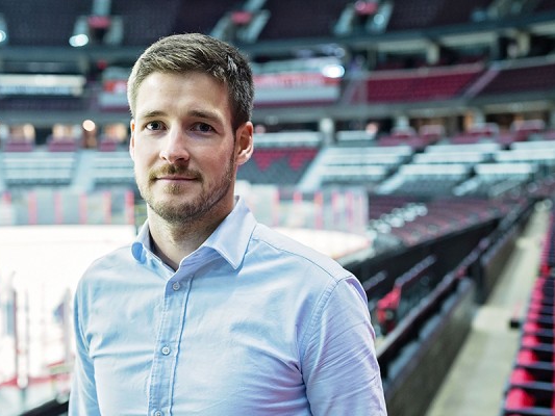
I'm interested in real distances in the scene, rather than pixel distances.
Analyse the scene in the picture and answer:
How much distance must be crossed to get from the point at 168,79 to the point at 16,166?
22959 millimetres

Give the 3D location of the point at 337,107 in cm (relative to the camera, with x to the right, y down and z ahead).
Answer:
(210, -350, 2393)

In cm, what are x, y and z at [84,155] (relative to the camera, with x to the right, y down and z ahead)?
(-663, -181, 2361)

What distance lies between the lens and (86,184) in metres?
22.1

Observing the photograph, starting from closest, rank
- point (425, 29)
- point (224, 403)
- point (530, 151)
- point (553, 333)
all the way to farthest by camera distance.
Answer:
point (224, 403) < point (553, 333) < point (530, 151) < point (425, 29)

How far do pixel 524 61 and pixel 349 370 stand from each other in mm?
23645

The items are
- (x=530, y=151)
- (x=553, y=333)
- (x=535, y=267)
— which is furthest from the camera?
(x=530, y=151)

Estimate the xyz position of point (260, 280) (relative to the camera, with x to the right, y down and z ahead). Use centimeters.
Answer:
(-2, 10, 96)

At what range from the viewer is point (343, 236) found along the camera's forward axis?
31.7ft

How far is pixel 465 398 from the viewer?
13.0 ft

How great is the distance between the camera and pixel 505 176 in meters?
17.6

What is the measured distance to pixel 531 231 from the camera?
1156 cm

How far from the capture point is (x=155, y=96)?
97cm

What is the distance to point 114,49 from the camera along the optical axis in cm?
2503

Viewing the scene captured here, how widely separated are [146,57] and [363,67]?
25.8 meters

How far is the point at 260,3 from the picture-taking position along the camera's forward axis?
27.0 metres

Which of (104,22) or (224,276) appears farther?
(104,22)

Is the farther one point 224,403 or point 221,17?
point 221,17

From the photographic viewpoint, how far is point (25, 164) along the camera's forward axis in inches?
885

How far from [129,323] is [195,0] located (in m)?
27.4

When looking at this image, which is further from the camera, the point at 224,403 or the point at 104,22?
the point at 104,22

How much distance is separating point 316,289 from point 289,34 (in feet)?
83.4

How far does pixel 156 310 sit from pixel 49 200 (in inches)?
535
